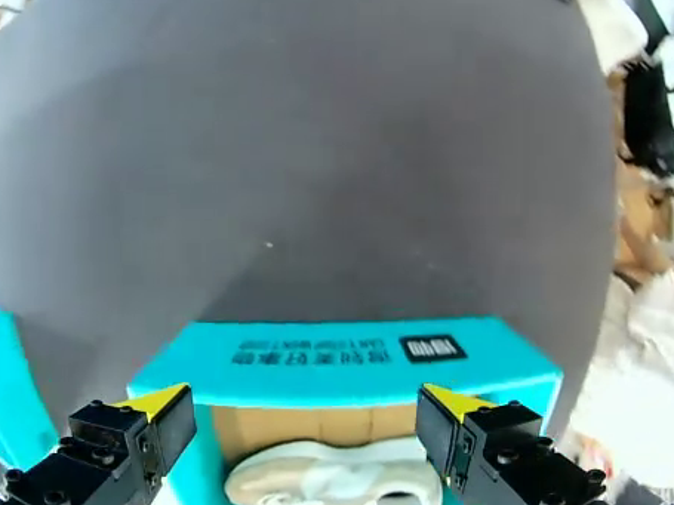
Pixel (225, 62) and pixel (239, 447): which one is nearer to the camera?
Pixel (225, 62), by the look of it.
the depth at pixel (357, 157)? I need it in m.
I'd say 0.310 metres.
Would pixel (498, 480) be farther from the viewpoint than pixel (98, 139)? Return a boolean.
False
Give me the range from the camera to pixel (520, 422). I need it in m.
About 0.064 metres from the camera.
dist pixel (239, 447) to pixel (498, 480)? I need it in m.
Looks like 0.415 metres.
